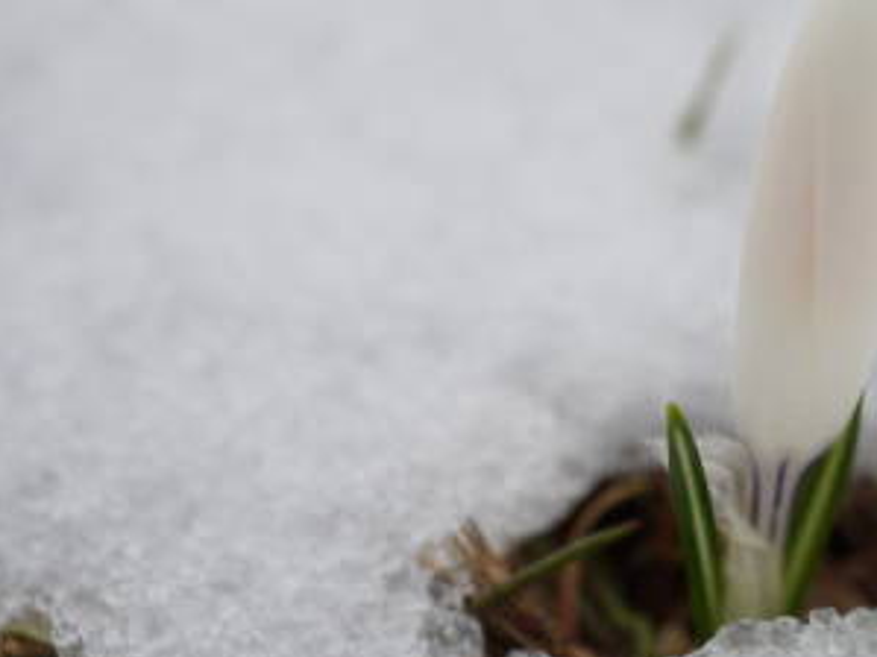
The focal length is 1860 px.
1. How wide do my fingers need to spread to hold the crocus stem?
0.2 inches
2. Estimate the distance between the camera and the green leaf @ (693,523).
6.2 inches
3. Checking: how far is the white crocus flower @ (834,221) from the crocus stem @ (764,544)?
1.5 inches
